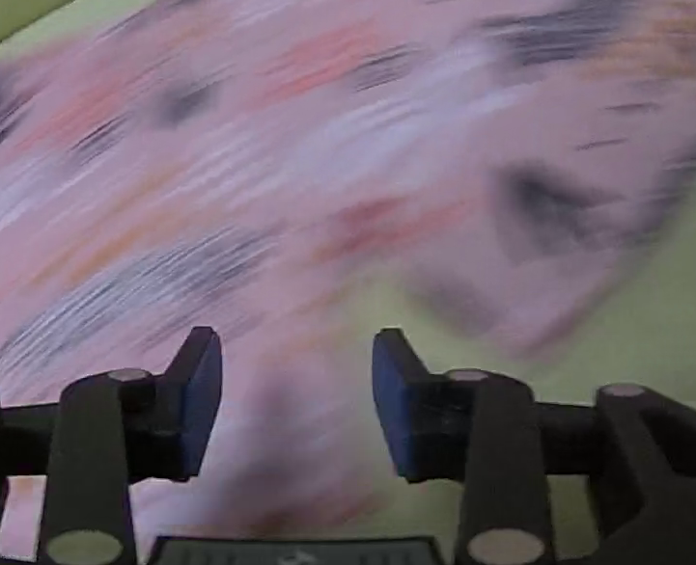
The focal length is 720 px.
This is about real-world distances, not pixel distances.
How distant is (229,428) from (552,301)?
0.10m

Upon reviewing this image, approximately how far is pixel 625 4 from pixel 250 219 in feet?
0.66

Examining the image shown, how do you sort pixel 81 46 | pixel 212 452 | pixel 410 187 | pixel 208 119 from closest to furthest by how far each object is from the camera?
pixel 212 452 < pixel 410 187 < pixel 208 119 < pixel 81 46

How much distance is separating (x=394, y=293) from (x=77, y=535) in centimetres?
17.1

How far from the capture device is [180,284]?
0.25 m

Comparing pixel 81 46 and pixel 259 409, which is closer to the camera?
pixel 259 409

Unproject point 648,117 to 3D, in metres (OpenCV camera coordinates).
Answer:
(0.115, -0.059, 0.254)

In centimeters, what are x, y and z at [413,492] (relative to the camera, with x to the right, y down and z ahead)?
(1.8, 5.8, 19.3)

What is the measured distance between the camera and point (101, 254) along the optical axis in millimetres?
280

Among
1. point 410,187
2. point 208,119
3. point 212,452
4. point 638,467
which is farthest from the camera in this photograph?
point 208,119

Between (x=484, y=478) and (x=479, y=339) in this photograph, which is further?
(x=479, y=339)

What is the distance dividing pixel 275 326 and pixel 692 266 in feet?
0.44

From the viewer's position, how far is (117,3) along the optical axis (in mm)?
488

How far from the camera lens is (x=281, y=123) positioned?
30.6 cm

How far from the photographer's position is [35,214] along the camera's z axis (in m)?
0.32

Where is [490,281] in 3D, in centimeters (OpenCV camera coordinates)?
(4.5, 0.0, 22.6)

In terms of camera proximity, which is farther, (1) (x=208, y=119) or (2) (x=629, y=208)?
(1) (x=208, y=119)

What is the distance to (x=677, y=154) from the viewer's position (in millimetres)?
240

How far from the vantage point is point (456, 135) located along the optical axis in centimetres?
27.1

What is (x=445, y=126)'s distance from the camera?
0.908 feet

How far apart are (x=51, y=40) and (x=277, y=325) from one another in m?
0.37

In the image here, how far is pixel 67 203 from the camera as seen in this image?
0.31 m

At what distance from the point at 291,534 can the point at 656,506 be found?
5.45 inches
